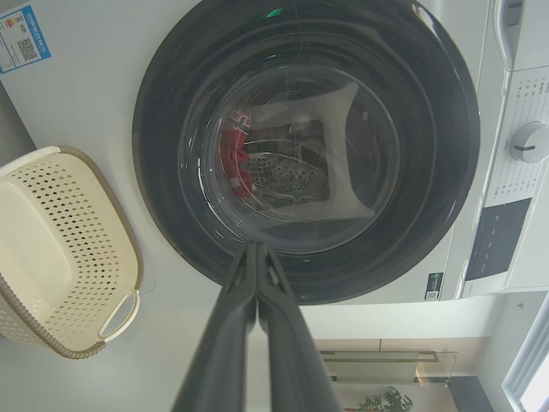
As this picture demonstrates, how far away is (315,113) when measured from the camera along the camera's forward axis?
0.389 metres

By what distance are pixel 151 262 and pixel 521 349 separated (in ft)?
8.830

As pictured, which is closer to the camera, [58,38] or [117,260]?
[58,38]

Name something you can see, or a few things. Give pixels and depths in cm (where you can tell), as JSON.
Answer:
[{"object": "door", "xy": [159, 171], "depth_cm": 39.0}, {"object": "clothes", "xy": [231, 157]}, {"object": "control knob", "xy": [532, 143], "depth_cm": 37.1}]

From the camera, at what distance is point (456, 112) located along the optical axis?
13.34 inches

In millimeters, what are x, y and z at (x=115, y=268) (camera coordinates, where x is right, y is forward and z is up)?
(-282, 467, -111)

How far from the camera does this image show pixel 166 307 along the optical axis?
53.4 cm

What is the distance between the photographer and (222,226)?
1.586ft

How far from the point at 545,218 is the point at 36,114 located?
0.779 m

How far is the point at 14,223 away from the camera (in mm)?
403

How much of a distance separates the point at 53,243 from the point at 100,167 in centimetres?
17.5

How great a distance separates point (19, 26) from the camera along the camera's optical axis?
0.320 metres

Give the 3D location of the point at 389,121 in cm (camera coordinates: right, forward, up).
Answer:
(14.6, 37.1, 10.8)

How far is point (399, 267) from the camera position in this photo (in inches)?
16.57

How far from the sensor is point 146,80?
32.3 centimetres

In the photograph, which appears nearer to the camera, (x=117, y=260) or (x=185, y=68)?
(x=185, y=68)

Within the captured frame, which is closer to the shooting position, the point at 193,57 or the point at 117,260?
the point at 193,57

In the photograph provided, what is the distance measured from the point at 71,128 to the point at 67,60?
0.292ft
